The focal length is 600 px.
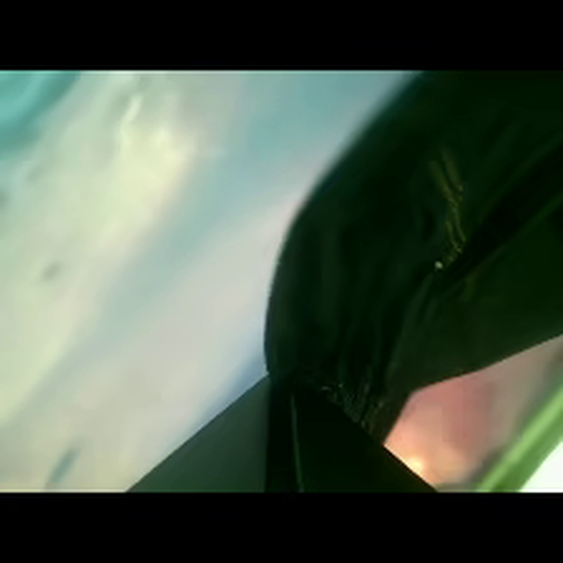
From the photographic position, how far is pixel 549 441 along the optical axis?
479 mm

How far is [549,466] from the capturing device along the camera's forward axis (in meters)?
0.478

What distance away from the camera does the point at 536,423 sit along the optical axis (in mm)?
483

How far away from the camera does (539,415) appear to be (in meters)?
0.482
